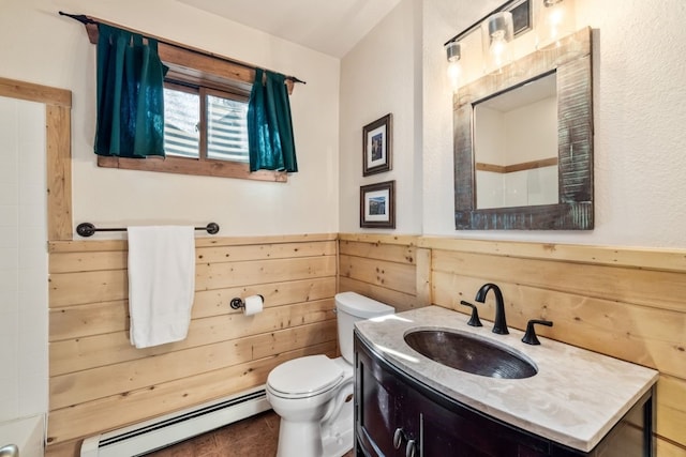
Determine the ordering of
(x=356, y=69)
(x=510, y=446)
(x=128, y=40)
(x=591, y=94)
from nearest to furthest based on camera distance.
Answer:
(x=510, y=446) → (x=591, y=94) → (x=128, y=40) → (x=356, y=69)

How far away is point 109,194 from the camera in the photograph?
1.52m

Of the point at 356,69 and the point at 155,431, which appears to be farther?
the point at 356,69

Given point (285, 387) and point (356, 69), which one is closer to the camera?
point (285, 387)

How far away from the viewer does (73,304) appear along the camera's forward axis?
4.73ft

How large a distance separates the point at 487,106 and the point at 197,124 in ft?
5.33

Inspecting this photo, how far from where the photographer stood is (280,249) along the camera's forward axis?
6.63ft

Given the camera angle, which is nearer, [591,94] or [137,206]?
[591,94]

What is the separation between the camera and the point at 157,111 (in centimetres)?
157

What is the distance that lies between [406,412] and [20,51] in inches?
86.9

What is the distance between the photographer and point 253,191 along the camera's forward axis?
76.2 inches

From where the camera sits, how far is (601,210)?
89 cm

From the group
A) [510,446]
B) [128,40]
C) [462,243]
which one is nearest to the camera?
[510,446]

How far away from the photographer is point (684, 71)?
756mm

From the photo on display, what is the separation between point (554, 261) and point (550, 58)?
0.70 meters

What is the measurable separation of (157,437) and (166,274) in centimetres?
88

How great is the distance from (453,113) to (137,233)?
5.53 ft

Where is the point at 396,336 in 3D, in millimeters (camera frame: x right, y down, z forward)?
(187, 382, 1024)

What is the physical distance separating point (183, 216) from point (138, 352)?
2.54ft

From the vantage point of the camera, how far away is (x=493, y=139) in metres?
1.20

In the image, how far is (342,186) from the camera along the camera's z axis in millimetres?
2225

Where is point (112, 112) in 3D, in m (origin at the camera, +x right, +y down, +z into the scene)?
(-1.16, -0.58, 1.45)

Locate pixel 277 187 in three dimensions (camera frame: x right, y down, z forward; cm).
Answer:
(-46, -28, 203)
